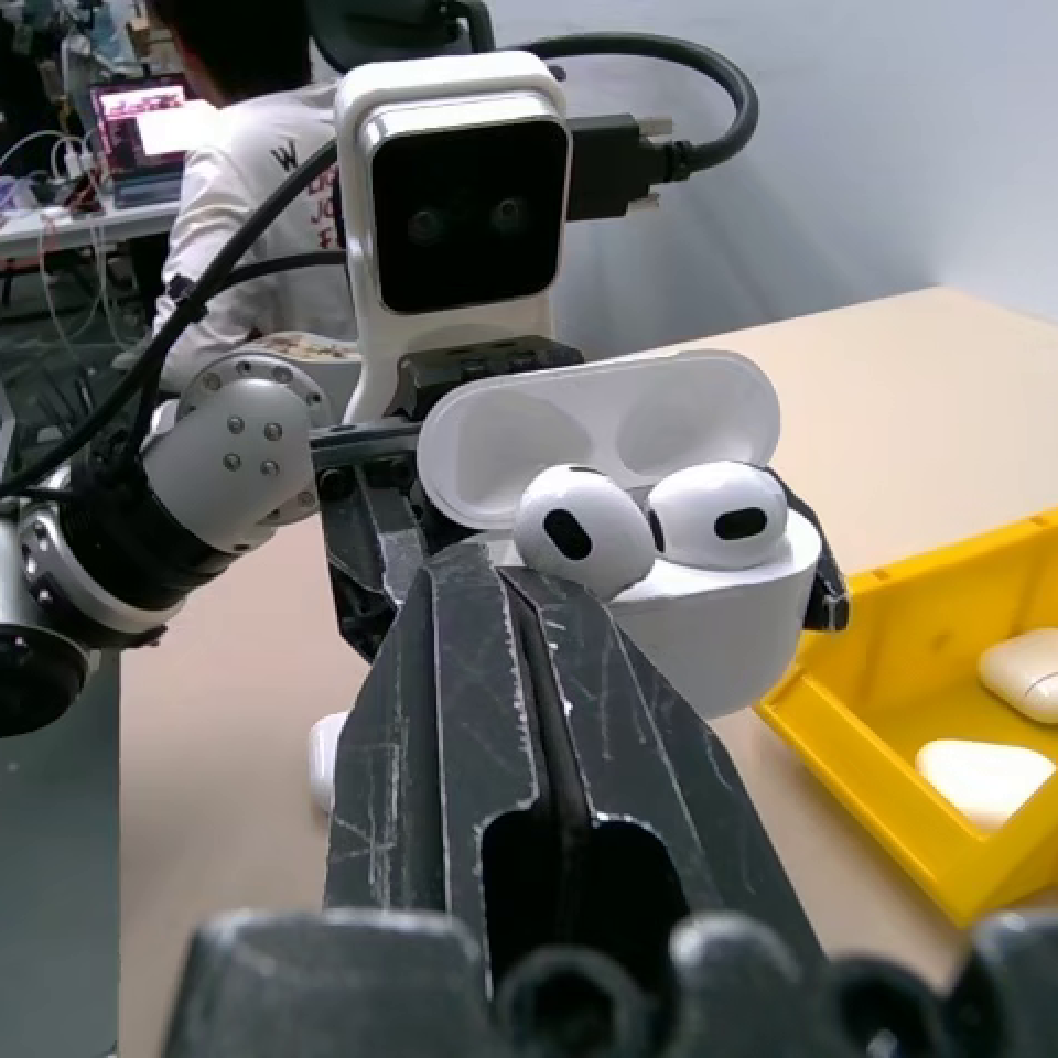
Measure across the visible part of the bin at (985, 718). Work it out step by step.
Physical size ≈ 12.4 cm
Edges: (930, 551), (1044, 894)
Size in the image = √((1044 - 930)² + (894 - 551)²) = 361 px
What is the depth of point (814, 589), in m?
0.125
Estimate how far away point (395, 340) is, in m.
0.192
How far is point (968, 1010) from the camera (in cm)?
4.3
